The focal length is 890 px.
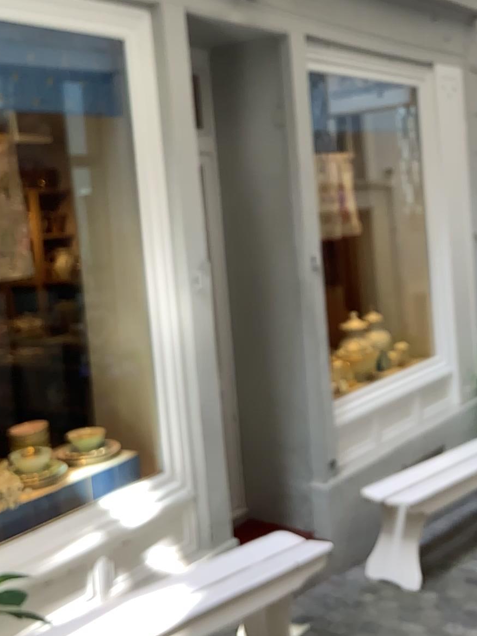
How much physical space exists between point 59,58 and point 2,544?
176 cm

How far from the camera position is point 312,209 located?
4.40 m

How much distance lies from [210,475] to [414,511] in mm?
1201

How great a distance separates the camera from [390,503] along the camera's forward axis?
14.6ft

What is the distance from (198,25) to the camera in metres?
3.86

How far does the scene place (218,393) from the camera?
4.65m

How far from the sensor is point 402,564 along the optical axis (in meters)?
4.35

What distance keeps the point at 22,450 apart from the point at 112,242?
3.00 ft

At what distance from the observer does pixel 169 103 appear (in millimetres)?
3600

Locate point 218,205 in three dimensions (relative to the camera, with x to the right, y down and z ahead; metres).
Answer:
(-0.11, -0.59, 4.67)

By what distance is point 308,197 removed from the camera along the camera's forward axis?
172 inches

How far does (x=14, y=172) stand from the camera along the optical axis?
3.55 meters

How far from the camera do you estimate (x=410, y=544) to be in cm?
438

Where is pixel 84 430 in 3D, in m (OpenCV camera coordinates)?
(-0.66, 0.47, 3.88)

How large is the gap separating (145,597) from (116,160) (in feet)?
5.66

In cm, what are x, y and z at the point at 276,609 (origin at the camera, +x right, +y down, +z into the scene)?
(14, 109, 340)
